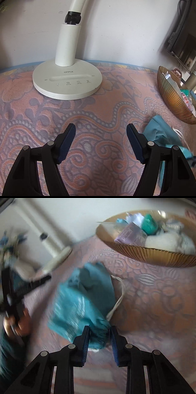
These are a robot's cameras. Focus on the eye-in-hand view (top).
- Calculate the distance from the surface at [168, 106] to the bowl located at [175, 102]. Use millimetres. Roughly is fine. Format: JSON
- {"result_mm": 33}
- I want to know how far the bowl located at [175, 102] is from the camera. Use millimetres. Roughly is fine. Format: JSON
- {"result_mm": 224}
- camera to the surface at [135, 117] distance pls
Use millimetres. Roughly is fine. Format: JSON
- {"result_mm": 183}
- How far is the surface at [125, 122] away from the surface at [43, 116] (millimetres)? Roughly is fine. Format: JSON
- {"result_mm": 144}
- Any idea how far the surface at [85, 173] is from the surface at [135, 117] (millimetres)? Roughly is fine. Format: JSON
- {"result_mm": 145}
- Work out how far the surface at [85, 173] is from the camera's viewpoint. Use millimetres. Roughly is fine. Format: JSON
- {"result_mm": 92}
